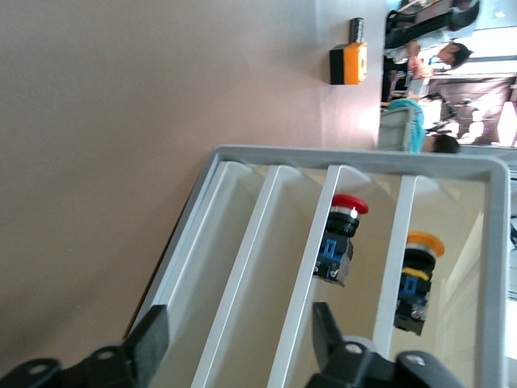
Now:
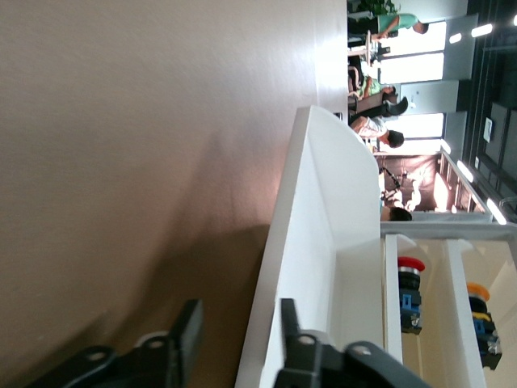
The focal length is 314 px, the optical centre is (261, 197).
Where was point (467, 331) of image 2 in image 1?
[388, 290]
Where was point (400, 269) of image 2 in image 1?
[333, 209]
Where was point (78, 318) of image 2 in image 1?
out of view
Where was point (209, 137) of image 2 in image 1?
[41, 26]
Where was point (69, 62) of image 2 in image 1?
out of view
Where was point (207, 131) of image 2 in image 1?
[32, 15]
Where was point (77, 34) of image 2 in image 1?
out of view
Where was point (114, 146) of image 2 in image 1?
out of view
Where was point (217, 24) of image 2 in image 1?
out of view
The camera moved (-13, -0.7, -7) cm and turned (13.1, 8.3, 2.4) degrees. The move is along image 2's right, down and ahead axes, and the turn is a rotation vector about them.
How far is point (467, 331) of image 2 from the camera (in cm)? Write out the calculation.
Same point in image 1: (388, 290)
Lens distortion: small
With the camera's turn undone = (388, 290) rotated by (-13.1, -8.3, -2.4) degrees = (352, 363)
Disparity in x = 352 − 467 = -115 px
Pixels from centre = 352 − 261 = 91 px
Depth = (focal length × move right − pixels from centre × move ahead) / disparity = (314 × (-13) − 91 × (-7)) / (-115) = (-4082 − (-637)) / (-115) = -3445 / (-115) = 30.0 cm
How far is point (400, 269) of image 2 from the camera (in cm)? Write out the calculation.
Same point in image 1: (333, 209)
Lens distortion: small
With the camera's turn undone = (333, 209) rotated by (-13.1, -8.3, -2.4) degrees = (290, 280)
Disparity in x = 290 − 400 = -110 px
Pixels from centre = 290 − 261 = 29 px
Depth = (focal length × move right − pixels from centre × move ahead) / disparity = (314 × (-13) − 29 × (-7)) / (-110) = (-4082 − (-203)) / (-110) = -3879 / (-110) = 35.3 cm
